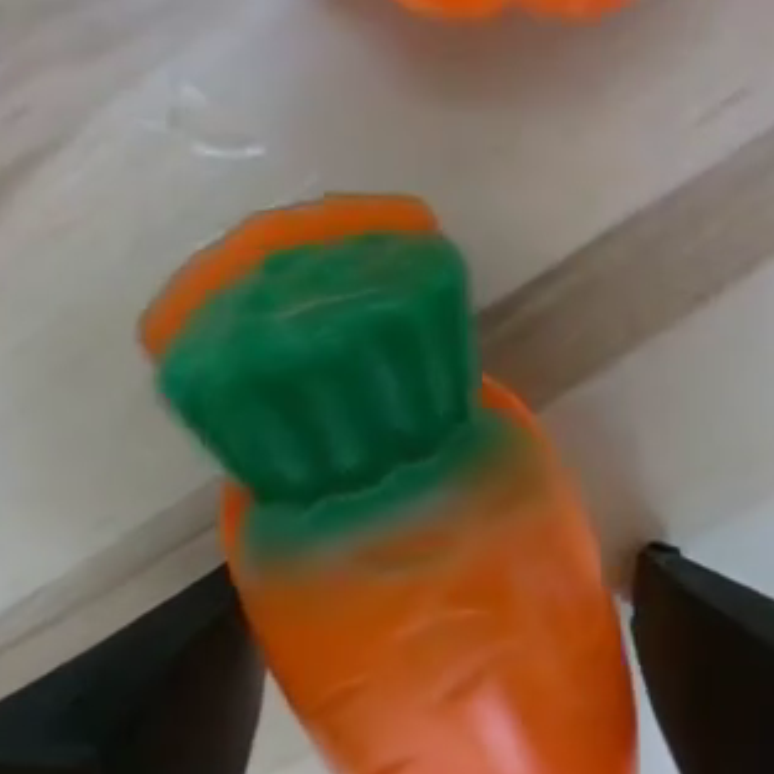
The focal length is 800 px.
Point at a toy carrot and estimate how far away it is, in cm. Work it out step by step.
Position in the image: (404, 525)
Edges: (250, 623), (574, 494)
Span in the image = √((574 − 250)² + (623 − 494)²) = 349 px
True span ≈ 3.7 cm
Depth = focal length × true span / span in the image = 800 × 3.7 / 349 = 8.5 cm
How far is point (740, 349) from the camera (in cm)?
10.0
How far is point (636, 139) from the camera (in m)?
0.093
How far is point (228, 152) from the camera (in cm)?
9.4
